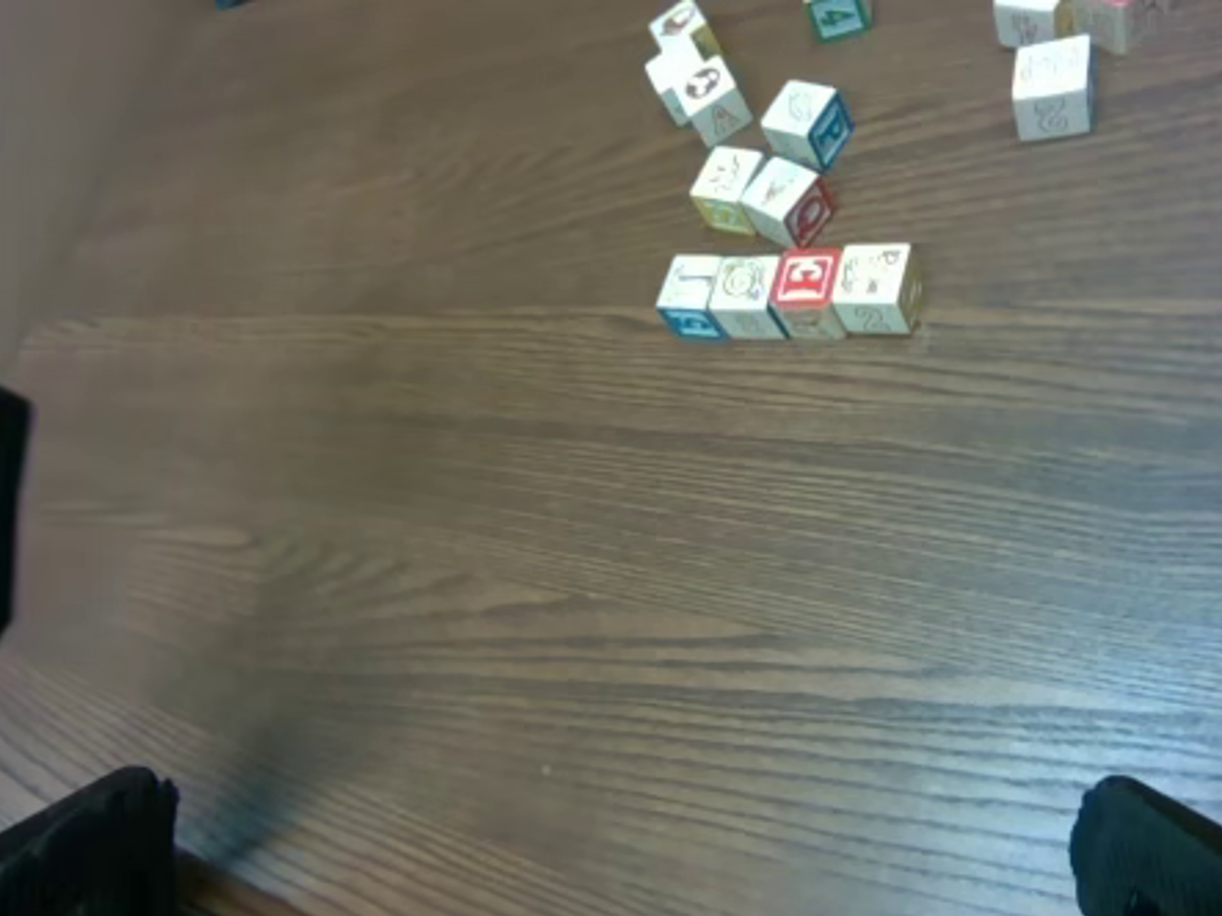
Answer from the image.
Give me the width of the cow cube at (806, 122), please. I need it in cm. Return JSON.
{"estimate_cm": 4.1}

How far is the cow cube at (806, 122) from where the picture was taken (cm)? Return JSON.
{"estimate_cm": 44.5}

